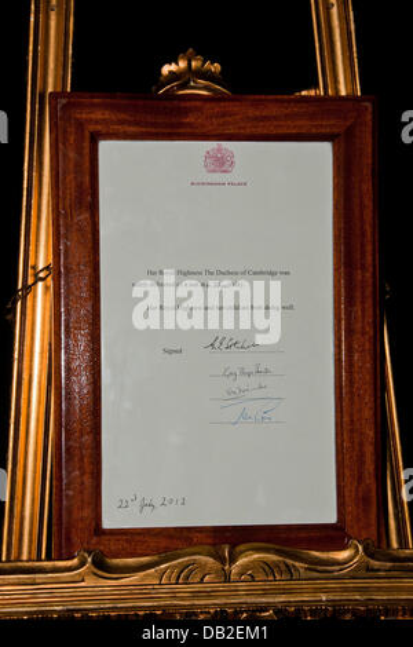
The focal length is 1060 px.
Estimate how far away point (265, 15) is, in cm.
99.8
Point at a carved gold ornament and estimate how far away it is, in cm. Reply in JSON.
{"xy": [190, 76], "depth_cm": 95.1}
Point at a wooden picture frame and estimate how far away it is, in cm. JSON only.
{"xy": [84, 304], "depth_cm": 89.3}
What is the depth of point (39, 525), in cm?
95.3
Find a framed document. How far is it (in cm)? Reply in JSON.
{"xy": [212, 321], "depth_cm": 90.5}
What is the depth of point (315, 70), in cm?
98.9
